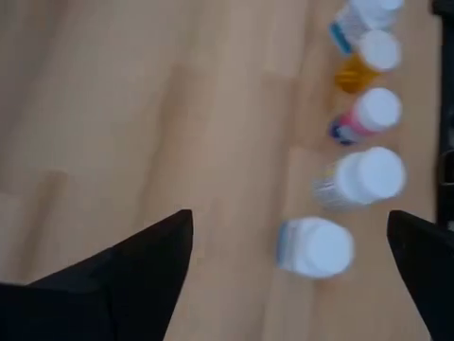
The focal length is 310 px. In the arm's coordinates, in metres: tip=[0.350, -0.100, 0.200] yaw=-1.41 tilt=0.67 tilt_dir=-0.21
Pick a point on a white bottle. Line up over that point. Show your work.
White bottle: pixel (314, 242)
Where the gripper would land: (219, 247)
Gap right in the image: about 0.065 m
Gap up in the image: about 0.003 m
Image right, in the arm's axes = (cos(yaw), sin(yaw)) = (cos(-1.41), sin(-1.41)) = (0.160, -0.987)
Image up, in the arm's axes = (-sin(yaw), cos(yaw)) = (0.987, 0.160)
Move = gap right * image right + gap up * image up = 0.065 * (0.160, -0.987) + 0.003 * (0.987, 0.160) = (0.013, -0.064) m
New position = tip + move = (0.350, -0.100) + (0.013, -0.064) = (0.363, -0.164) m
Length of the move = sqrt(0.013^2 + (-0.064)^2) = 0.065 m
Lined up before the move (within 0.02 m)? 0.065 >= 0.02, so no
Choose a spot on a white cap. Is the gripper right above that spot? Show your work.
White cap: pixel (379, 44)
Where the gripper would land: (219, 247)
Gap right in the image: about 0.150 m
Gap up in the image: about 0.206 m
Image right, in the arm's axes = (cos(yaw), sin(yaw)) = (cos(-1.41), sin(-1.41)) = (0.160, -0.987)
Image up, in the arm's axes = (-sin(yaw), cos(yaw)) = (0.987, 0.160)
Move = gap right * image right + gap up * image up = 0.150 * (0.160, -0.987) + 0.206 * (0.987, 0.160) = (0.227, -0.115) m
New position = tip + move = (0.350, -0.100) + (0.227, -0.115) = (0.577, -0.215) m
Length of the move = sqrt(0.227^2 + (-0.115)^2) = 0.254 m
Lined up (within 0.02 m)? 0.254 >= 0.02, so no
